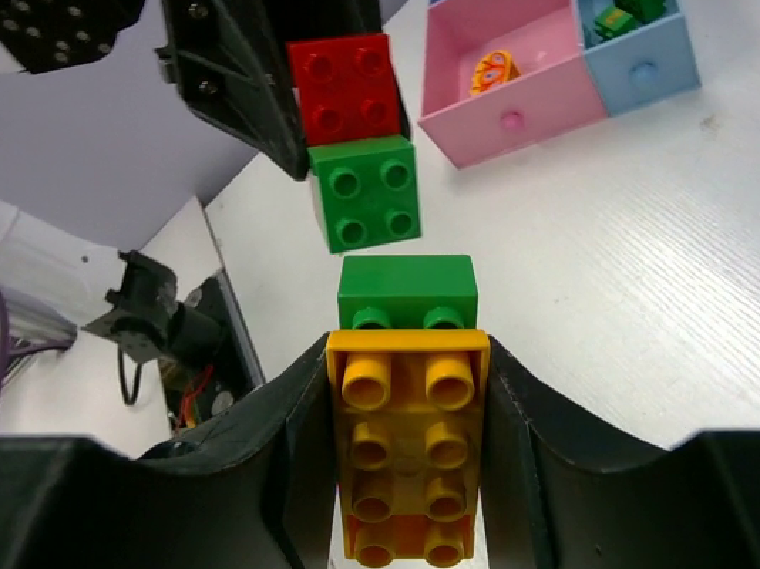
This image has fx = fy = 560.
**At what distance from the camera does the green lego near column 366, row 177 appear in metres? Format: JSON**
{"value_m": 0.172}

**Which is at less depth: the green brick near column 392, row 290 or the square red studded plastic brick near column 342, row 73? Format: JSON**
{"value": "green brick"}

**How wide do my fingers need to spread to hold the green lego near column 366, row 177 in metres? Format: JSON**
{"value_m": 0.030}

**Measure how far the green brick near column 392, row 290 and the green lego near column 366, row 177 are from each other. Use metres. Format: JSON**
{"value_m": 0.057}

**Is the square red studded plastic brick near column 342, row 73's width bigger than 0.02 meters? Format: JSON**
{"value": true}

